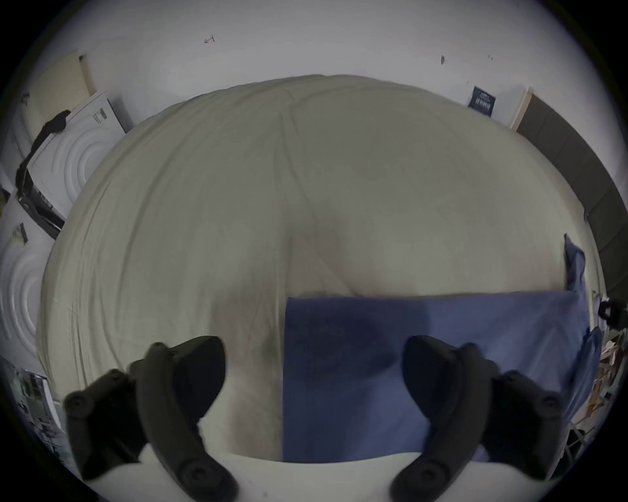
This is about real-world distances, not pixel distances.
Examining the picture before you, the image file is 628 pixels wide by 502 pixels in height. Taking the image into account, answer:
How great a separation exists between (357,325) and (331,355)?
26mm

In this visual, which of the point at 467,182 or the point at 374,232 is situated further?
the point at 467,182

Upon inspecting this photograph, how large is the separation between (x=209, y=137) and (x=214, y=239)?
0.222m

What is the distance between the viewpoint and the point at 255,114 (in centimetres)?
27.5

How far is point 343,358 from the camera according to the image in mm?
107

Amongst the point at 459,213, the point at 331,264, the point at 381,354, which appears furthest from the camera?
the point at 459,213

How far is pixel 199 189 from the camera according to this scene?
0.182m

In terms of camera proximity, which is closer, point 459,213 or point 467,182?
point 459,213

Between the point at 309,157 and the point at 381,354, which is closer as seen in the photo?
the point at 381,354

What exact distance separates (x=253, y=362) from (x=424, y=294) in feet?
0.437

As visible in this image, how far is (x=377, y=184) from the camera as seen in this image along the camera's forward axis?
175 millimetres

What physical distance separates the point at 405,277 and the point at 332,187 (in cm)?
10.6

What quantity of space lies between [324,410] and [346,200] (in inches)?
6.67

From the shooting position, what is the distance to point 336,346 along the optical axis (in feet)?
0.364

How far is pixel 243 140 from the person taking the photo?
226mm

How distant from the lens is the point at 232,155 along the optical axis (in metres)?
0.207

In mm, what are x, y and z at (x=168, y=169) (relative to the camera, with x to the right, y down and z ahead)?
(-225, -127, 211)

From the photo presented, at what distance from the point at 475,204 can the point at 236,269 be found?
268 mm

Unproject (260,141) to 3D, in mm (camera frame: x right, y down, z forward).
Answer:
(-74, -152, 220)

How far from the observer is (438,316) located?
115 millimetres

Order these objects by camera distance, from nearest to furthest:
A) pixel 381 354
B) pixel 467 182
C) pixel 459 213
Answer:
pixel 381 354, pixel 459 213, pixel 467 182

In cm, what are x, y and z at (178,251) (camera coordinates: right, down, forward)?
(-12.9, -0.1, 14.6)

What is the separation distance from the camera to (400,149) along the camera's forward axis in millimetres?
209
